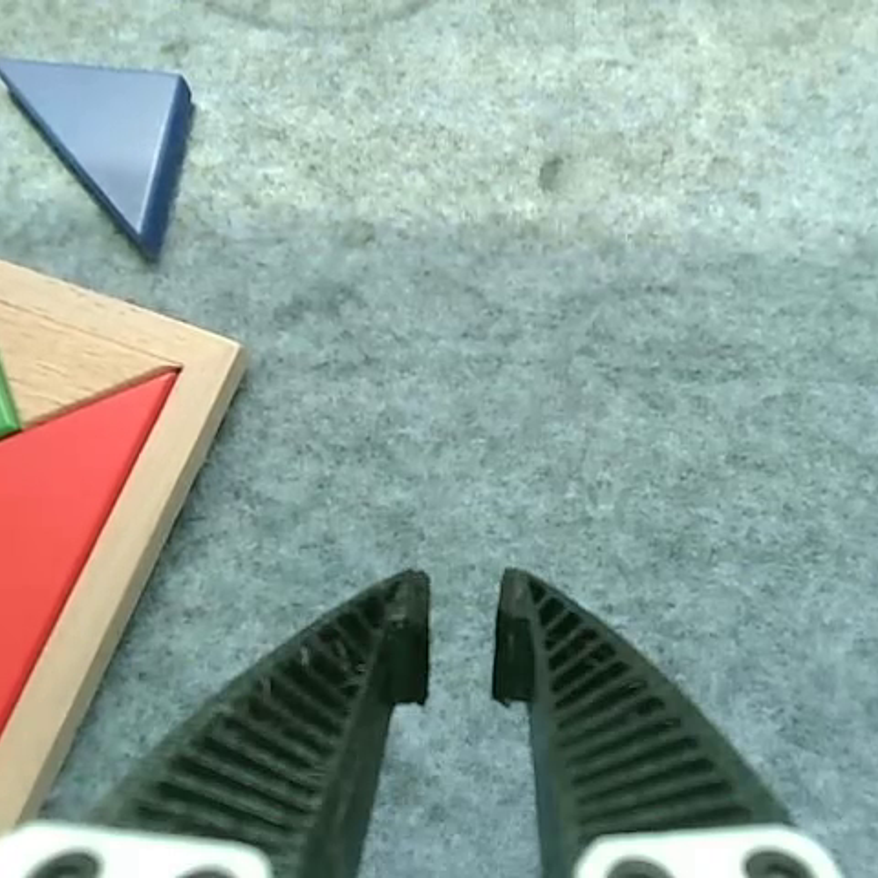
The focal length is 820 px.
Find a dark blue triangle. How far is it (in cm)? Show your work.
Position in the image: (114, 123)
Opposite edges: (68, 164), (175, 75)
Size in pixels = sqrt((175 - 68)^2 + (164 - 75)^2) = 139 px
Physical size ≈ 3.3 cm
Distance = focal length * physical size / size in pixels = 820 * 3.3 / 139 = 19.5 cm
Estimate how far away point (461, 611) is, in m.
0.171
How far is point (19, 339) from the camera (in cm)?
17.6
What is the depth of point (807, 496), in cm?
18.1
